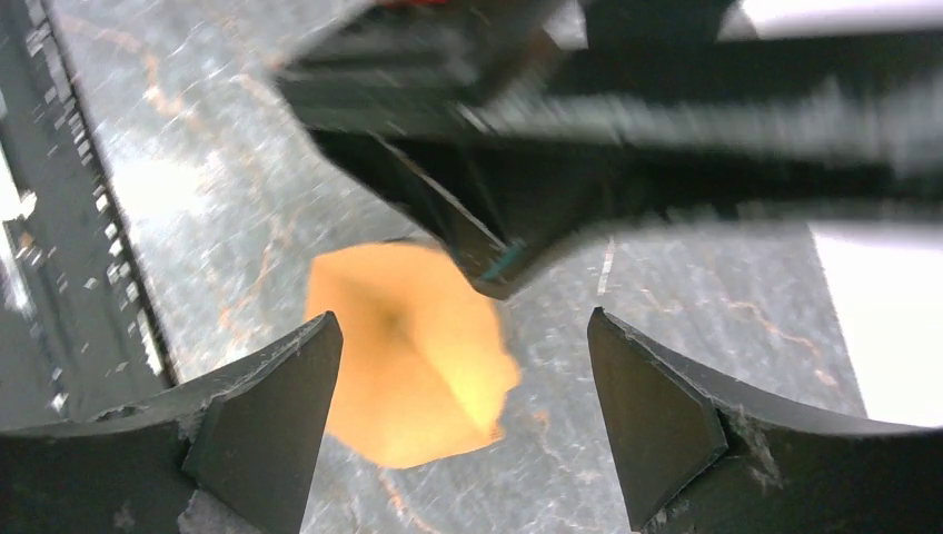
Query: is the brown paper coffee filter at <427, 378> left of the jaws
Reply YES or NO.
Result: YES.
Query: How far must the end effector move forward until its tips are level with the brown paper coffee filter at <427, 378>?
Result: 4.3 centimetres.
